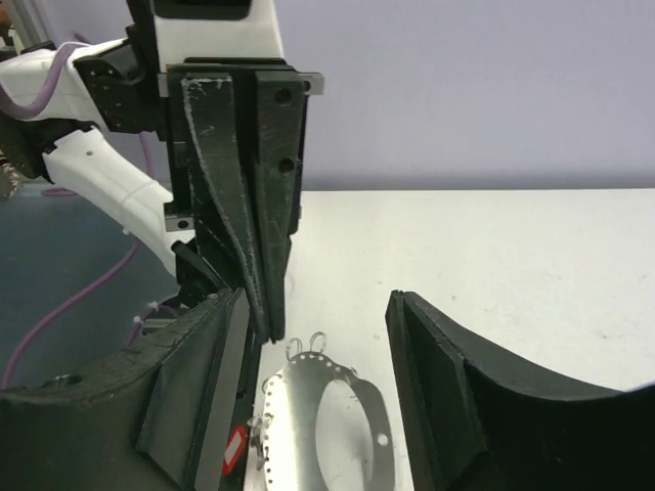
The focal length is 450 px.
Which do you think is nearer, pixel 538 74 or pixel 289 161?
pixel 289 161

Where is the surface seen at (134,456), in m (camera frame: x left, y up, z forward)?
(0.029, -0.032, 0.066)

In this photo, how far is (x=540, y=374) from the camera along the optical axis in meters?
0.079

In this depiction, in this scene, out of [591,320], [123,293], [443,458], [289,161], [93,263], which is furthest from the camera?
[93,263]

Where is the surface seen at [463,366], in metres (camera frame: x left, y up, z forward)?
(-0.025, -0.023, 0.083)

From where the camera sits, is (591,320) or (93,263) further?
(93,263)

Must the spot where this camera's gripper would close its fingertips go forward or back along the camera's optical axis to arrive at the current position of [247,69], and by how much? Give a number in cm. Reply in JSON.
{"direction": "forward", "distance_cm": 5.0}

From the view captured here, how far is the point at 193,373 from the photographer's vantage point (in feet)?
0.314

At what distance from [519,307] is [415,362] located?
507 mm

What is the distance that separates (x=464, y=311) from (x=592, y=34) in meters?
0.401

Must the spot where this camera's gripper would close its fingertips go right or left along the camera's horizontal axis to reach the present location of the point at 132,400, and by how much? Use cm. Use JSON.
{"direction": "left", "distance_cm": 2.5}

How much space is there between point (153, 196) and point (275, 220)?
308 millimetres

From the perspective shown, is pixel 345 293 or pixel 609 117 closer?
pixel 345 293

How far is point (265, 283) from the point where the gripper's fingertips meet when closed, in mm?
60

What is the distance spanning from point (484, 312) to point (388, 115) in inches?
12.44

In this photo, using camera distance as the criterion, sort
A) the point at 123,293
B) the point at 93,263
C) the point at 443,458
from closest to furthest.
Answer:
the point at 443,458 < the point at 123,293 < the point at 93,263

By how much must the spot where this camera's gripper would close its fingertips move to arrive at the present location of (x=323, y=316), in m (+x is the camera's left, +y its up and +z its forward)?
(0.001, -0.072, 0.413)

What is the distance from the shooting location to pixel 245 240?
0.659ft

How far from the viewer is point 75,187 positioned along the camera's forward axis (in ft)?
1.576

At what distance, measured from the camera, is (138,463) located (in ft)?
0.222

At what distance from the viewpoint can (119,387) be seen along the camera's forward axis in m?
0.068

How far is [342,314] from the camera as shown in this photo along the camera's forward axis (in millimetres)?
565

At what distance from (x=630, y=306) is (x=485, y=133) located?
314mm

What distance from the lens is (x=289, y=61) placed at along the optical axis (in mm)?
604

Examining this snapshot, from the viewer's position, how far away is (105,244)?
0.655 m

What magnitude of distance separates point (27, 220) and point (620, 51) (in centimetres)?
90.8

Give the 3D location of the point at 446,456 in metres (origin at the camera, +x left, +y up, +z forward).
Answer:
(-0.024, -0.042, 0.088)
